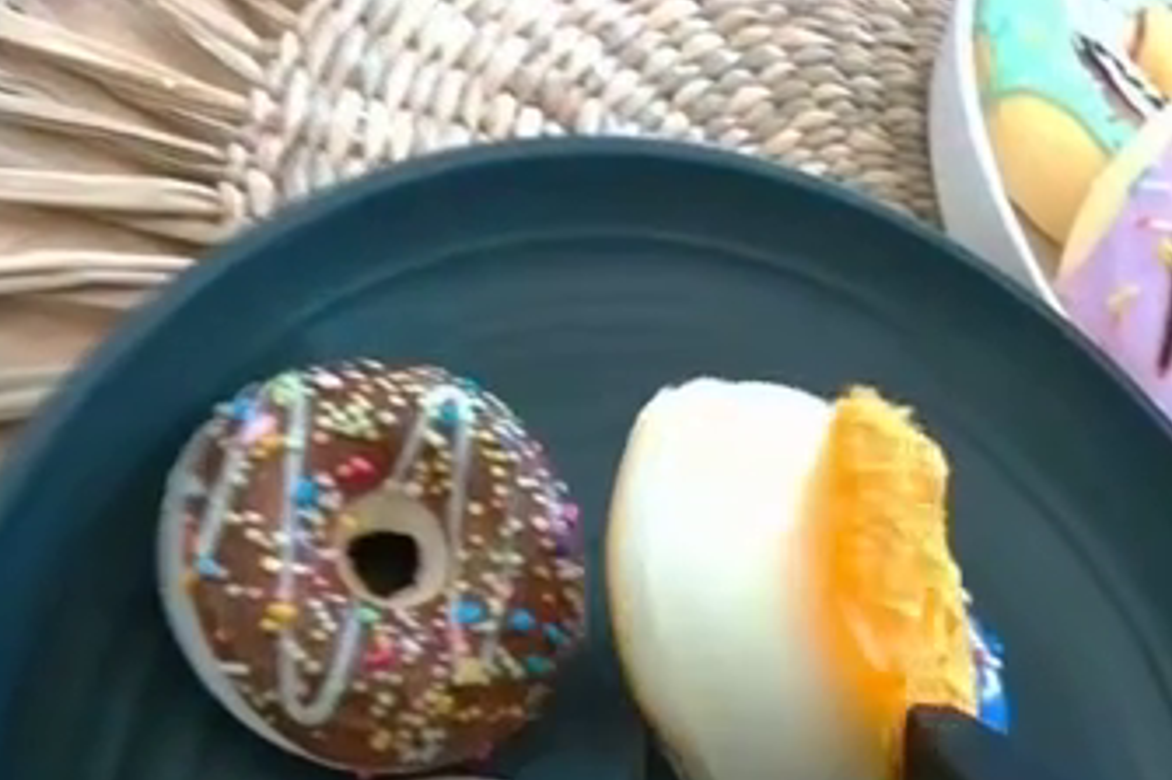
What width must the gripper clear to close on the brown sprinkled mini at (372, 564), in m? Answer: 0.046 m or so.
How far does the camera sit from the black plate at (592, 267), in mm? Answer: The black plate at (592, 267) sits about 158 mm away.
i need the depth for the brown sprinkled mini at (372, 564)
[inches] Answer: I'd say 5.0 in.
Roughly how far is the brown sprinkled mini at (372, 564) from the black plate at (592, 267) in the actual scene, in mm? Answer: Around 57 mm.
